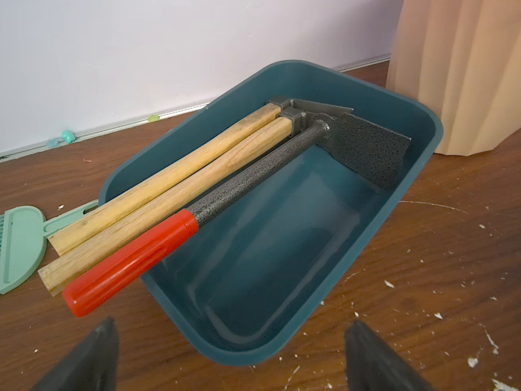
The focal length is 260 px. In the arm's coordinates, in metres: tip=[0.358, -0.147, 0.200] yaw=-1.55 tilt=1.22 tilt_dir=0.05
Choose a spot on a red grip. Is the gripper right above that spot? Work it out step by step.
Red grip: at (95, 287)
Spot straight below the gripper: (241, 374)
Offset right in the picture ≈ -0.105 m
Offset up in the picture ≈ 0.049 m
Picture right, in the arm's axes = (cos(yaw), sin(yaw)) = (cos(-1.55), sin(-1.55)) = (0.021, -1.000)
Picture up, in the arm's axes = (-sin(yaw), cos(yaw)) = (1.000, 0.021)
Move = offset right × picture right + offset up × picture up = -0.105 × (0.021, -1.000) + 0.049 × (1.000, 0.021) = (0.047, 0.106) m
New position = tip + move = (0.358, -0.147) + (0.047, 0.106) = (0.405, -0.041) m
Length of the move = √(0.047² + 0.106²) = 0.116 m
Lined up (within 0.02 m)? 0.116 ≥ 0.02, so no
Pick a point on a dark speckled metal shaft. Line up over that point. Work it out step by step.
Dark speckled metal shaft: at (205, 210)
Spot straight below the gripper: (241, 374)
Offset right in the picture ≈ -0.030 m
Offset up in the picture ≈ 0.119 m
Picture right, in the arm's axes = (cos(yaw), sin(yaw)) = (cos(-1.55), sin(-1.55)) = (0.021, -1.000)
Picture up, in the arm's axes = (-sin(yaw), cos(yaw)) = (1.000, 0.021)
Move = offset right × picture right + offset up × picture up = -0.030 × (0.021, -1.000) + 0.119 × (1.000, 0.021) = (0.118, 0.032) m
New position = tip + move = (0.358, -0.147) + (0.118, 0.032) = (0.476, -0.115) m
Length of the move = √(0.118² + 0.032²) = 0.122 m
Already lined up (within 0.02 m)? 0.122 ≥ 0.02, so no
